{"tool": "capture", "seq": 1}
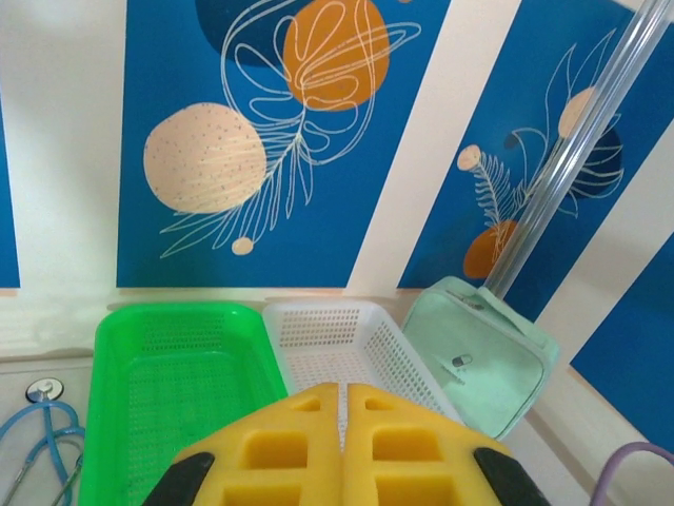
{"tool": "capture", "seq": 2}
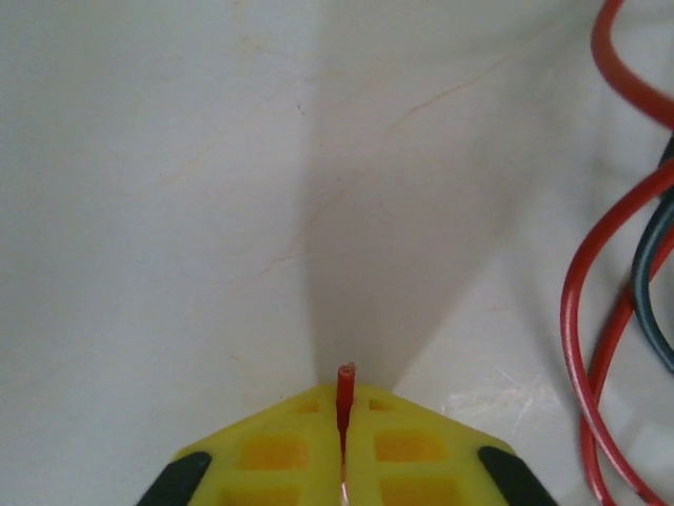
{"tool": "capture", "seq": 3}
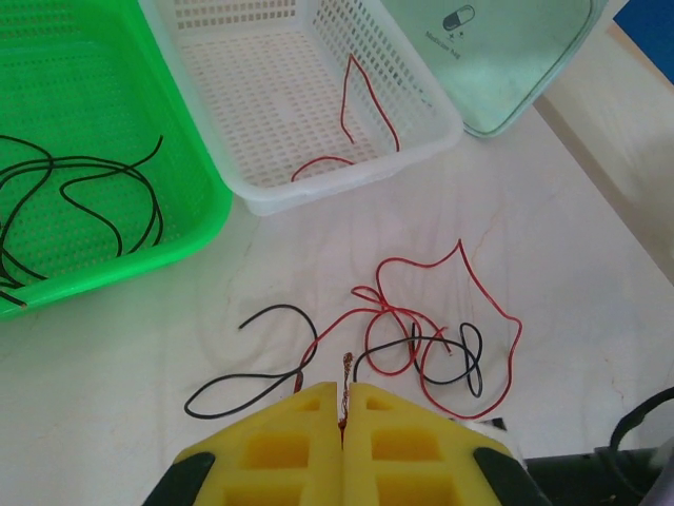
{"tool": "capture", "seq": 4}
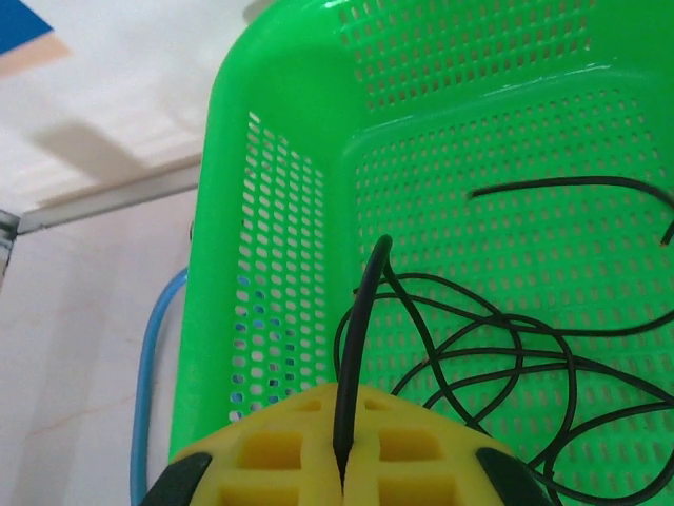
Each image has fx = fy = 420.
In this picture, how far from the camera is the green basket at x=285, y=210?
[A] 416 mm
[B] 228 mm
B
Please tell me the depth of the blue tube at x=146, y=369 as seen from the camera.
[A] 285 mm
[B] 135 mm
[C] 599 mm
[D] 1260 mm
A
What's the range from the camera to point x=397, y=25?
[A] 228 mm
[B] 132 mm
A
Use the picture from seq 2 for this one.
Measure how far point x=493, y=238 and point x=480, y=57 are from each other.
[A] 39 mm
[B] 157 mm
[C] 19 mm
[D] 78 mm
A
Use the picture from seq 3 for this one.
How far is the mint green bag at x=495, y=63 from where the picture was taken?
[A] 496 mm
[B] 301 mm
A
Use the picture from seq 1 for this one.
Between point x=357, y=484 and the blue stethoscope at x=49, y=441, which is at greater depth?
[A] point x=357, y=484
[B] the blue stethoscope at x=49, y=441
B
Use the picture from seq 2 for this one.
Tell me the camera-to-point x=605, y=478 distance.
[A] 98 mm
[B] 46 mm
A
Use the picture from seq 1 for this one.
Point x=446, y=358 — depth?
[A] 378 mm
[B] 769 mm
B
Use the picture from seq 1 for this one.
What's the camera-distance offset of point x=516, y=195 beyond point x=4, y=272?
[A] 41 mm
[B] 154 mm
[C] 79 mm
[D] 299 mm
D
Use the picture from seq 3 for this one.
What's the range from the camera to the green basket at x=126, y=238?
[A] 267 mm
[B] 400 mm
B
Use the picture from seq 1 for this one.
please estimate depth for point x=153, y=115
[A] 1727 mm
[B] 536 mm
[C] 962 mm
B
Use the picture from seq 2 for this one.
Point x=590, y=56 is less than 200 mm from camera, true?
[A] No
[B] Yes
B
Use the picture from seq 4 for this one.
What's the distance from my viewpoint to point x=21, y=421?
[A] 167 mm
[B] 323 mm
B
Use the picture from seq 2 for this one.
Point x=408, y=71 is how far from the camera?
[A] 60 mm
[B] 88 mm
B
